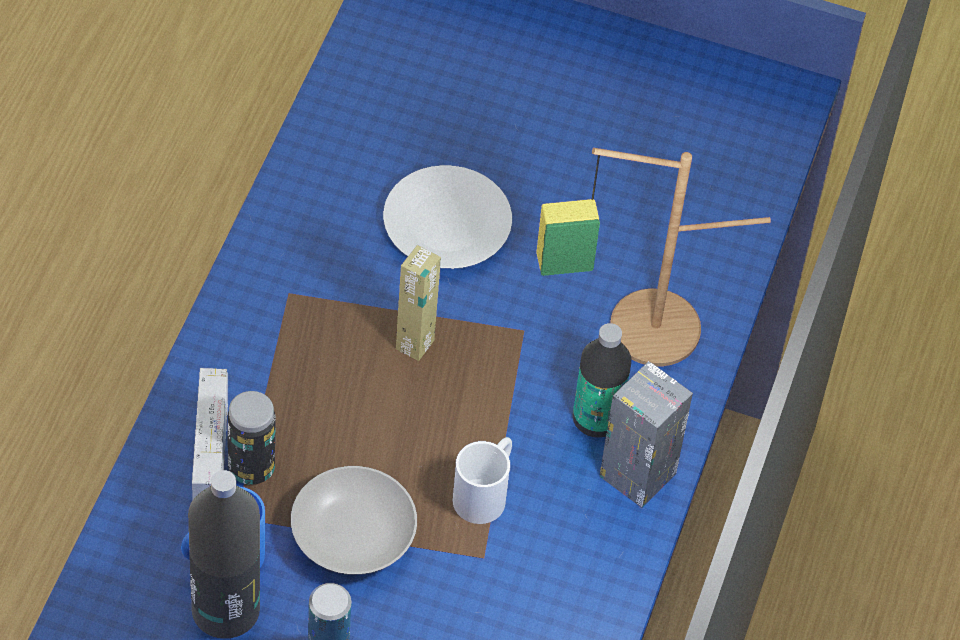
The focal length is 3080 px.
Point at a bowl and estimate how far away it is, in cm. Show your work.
Location: (354, 520)
Edges: (291, 520), (416, 520)
Apparent size = 416 - 291 = 125 px
True size ≈ 16.4 cm
Distance = focal length × true size / apparent size = 3080 × 16.4 / 125 = 404.1 cm
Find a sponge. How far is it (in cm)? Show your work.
Location: (567, 237)
Edges: (538, 240), (597, 234)
Apparent size = √((597 - 538)² + (240 - 234)²) = 59 px
True size ≈ 7.7 cm
Distance = focal length × true size / apparent size = 3080 × 7.7 / 59 = 402.0 cm
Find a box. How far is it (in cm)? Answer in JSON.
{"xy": [210, 427], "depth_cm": 402.3}
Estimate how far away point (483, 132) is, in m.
4.45
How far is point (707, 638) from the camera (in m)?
3.63
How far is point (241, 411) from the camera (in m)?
3.98
